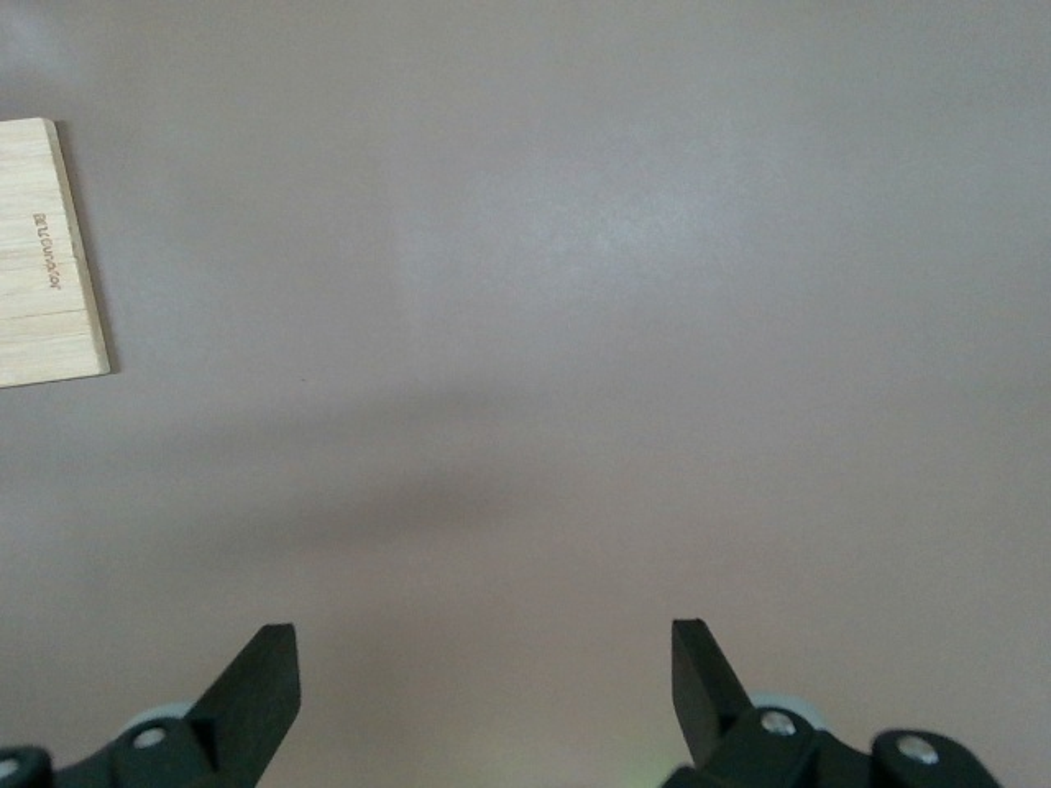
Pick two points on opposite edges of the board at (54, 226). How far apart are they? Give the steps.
Real size ≈ 23.4 cm
Endpoints: (54, 127), (54, 380)
Apparent size = 380 - 127 = 253 px
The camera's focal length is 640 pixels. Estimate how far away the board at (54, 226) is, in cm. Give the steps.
Depth = focal length * real size / apparent size = 640 * 23.4 / 253 = 59.2 cm
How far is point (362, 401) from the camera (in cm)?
63.3
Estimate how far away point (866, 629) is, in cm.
68.3
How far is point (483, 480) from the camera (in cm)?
64.8
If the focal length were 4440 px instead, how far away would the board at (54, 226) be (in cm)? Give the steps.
Depth = focal length * real size / apparent size = 4440 * 23.4 / 253 = 410.7 cm
